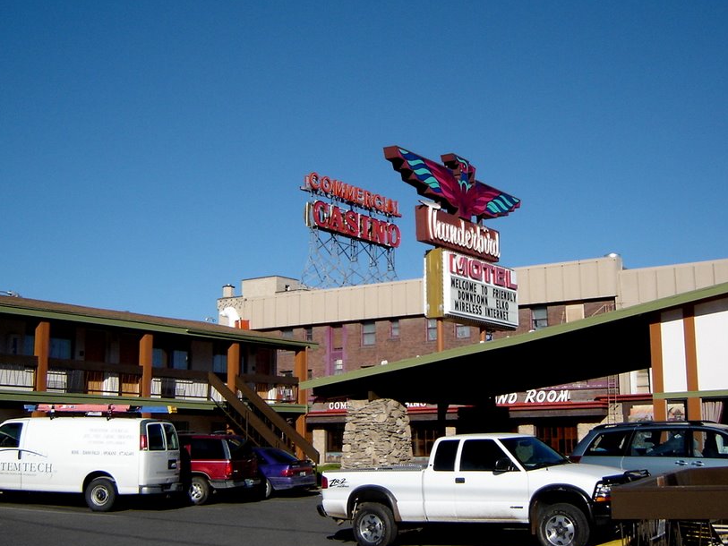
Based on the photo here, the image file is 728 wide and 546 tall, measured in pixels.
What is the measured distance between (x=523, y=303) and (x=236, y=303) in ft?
56.9

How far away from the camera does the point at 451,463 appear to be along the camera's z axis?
15.5m

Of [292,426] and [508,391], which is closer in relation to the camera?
[508,391]

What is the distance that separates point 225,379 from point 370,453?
1519 centimetres

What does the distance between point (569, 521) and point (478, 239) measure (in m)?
15.2

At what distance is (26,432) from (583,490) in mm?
14565

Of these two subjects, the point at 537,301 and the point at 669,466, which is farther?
the point at 537,301

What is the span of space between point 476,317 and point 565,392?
1547 centimetres

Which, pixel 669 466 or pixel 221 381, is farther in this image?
pixel 221 381

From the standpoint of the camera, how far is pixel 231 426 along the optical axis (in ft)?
122

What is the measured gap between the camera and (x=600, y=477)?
14.3 meters

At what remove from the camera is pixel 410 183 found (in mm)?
27561

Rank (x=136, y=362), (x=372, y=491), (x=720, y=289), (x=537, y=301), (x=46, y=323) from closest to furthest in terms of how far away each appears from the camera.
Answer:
(x=372, y=491), (x=720, y=289), (x=46, y=323), (x=136, y=362), (x=537, y=301)

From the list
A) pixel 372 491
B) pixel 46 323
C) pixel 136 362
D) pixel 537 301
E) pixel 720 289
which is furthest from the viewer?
pixel 537 301

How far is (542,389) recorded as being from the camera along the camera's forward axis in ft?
139

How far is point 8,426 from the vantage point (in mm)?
24021

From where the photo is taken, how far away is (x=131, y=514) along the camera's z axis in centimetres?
2221

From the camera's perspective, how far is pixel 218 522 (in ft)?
68.4

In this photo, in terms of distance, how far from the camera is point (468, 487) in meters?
15.2

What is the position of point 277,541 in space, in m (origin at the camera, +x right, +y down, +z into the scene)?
(-1.53, 4.73, 17.53)

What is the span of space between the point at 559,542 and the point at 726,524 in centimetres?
449

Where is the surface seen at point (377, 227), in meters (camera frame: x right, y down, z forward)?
(0.75, -2.53, 55.47)

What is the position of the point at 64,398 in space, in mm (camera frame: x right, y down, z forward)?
(-9317, 3907, 30865)
